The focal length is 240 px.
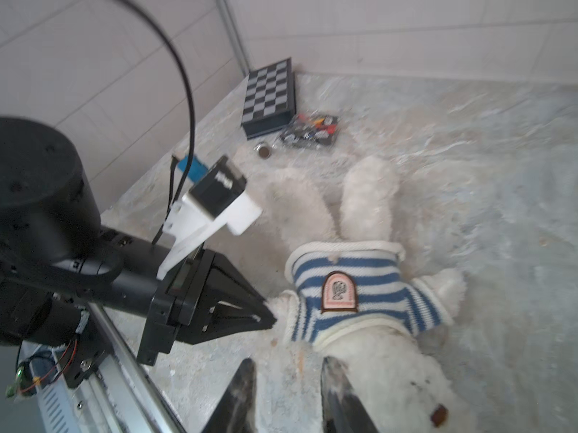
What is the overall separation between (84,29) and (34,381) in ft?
2.128

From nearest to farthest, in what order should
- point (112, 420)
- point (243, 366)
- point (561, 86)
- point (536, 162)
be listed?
point (243, 366)
point (112, 420)
point (536, 162)
point (561, 86)

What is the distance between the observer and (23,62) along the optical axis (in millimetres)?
492

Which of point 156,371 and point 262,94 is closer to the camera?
point 156,371

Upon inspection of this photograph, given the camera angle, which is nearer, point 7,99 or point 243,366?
point 243,366

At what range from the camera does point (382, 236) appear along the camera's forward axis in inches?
10.71

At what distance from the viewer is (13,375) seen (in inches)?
14.93

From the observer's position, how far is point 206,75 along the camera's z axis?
2.541ft

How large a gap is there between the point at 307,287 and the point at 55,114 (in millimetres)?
677

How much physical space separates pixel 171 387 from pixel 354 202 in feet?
1.067

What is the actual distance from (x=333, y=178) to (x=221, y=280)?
0.297m

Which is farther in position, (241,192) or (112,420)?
(112,420)

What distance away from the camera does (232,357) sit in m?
0.308

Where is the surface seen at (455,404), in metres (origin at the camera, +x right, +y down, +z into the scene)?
(0.114, 0.121, 0.162)

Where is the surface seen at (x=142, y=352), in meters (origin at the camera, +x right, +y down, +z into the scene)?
(-0.102, 0.089, 0.163)

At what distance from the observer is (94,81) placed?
581mm

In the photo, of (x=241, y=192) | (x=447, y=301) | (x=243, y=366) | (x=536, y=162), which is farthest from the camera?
(x=536, y=162)

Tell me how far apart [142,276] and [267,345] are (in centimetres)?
19.0

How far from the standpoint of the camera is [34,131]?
0.127m

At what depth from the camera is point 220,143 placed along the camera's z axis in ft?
2.001

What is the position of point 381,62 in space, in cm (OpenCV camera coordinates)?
(21.3, -33.2, 59.4)

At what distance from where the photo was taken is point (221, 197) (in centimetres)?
16.5

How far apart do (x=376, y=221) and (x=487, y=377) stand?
17.6 centimetres
